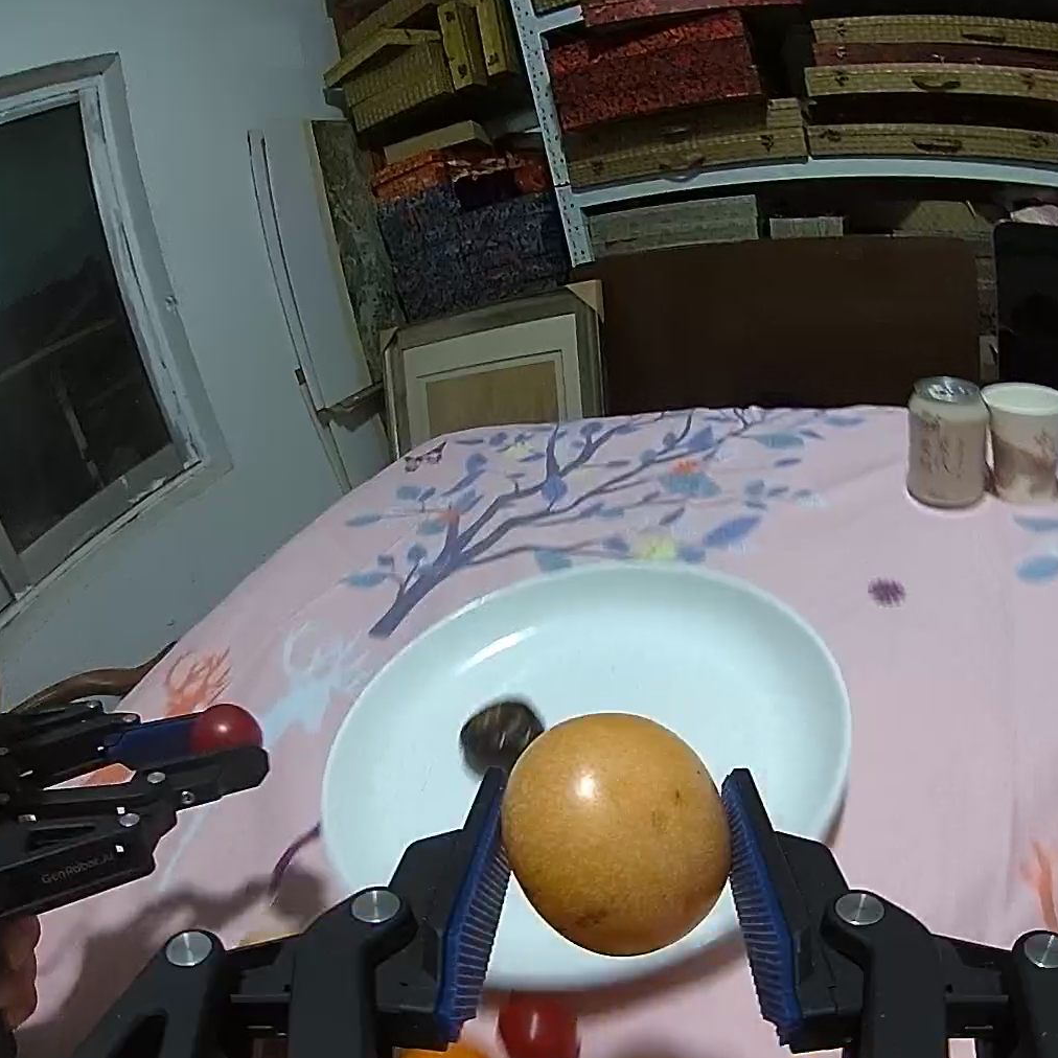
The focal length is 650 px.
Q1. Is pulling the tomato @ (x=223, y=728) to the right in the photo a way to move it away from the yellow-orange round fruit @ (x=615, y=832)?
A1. no

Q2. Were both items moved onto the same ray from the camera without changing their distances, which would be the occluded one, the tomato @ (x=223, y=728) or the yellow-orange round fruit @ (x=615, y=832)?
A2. the tomato

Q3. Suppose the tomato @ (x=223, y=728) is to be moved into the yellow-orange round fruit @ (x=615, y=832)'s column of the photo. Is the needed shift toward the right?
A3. yes

